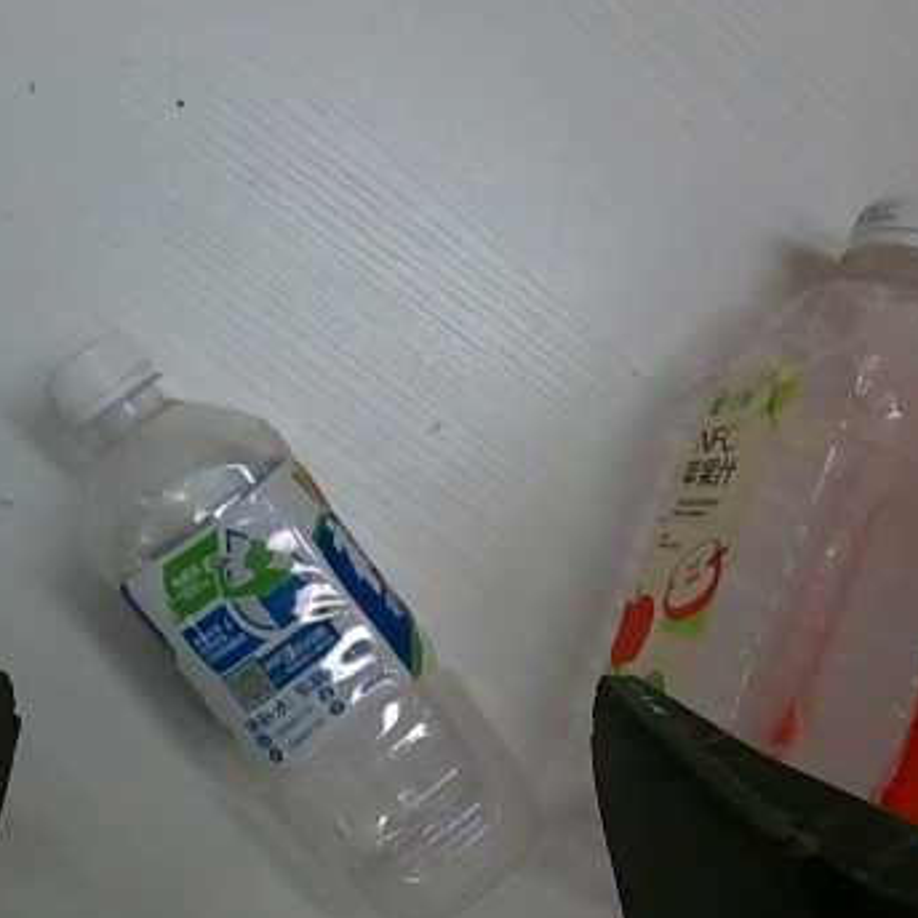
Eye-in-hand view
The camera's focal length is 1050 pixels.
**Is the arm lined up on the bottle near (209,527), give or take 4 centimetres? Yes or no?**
No

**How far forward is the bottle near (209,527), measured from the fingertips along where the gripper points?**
10.6 centimetres

